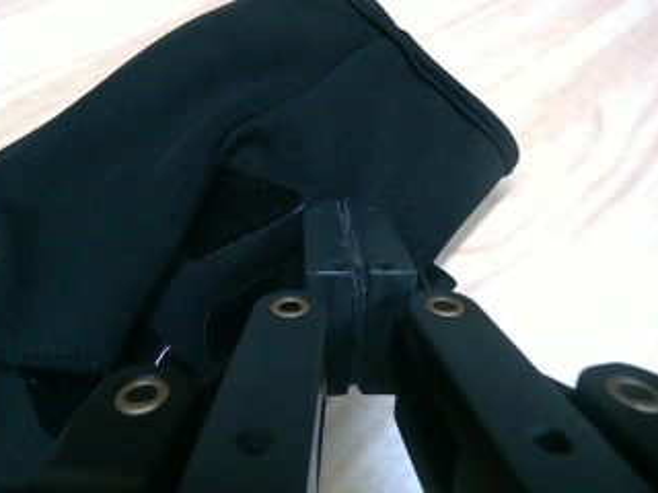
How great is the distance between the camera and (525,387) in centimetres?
5.9

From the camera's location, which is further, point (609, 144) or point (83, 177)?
point (609, 144)

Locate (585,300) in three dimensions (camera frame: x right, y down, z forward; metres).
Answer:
(0.070, 0.015, 0.124)

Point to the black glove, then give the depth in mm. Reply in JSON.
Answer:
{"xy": [130, 194], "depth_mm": 98}

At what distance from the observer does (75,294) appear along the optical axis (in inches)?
3.50

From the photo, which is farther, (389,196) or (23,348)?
(389,196)

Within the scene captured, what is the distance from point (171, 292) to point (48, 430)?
3.5 centimetres

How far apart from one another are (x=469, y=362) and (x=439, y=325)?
0.033 ft

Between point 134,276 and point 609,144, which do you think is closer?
point 134,276

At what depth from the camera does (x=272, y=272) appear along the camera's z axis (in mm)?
102

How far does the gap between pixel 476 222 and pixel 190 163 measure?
7.7 cm

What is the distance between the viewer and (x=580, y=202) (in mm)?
134

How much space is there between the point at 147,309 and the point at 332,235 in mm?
43

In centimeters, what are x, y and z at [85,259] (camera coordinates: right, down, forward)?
(-5.1, 0.3, 9.2)

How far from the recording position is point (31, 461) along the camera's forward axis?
0.267 feet

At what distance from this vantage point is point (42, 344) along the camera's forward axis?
85 mm

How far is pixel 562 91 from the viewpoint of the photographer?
0.147 m

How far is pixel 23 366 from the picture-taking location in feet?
0.276
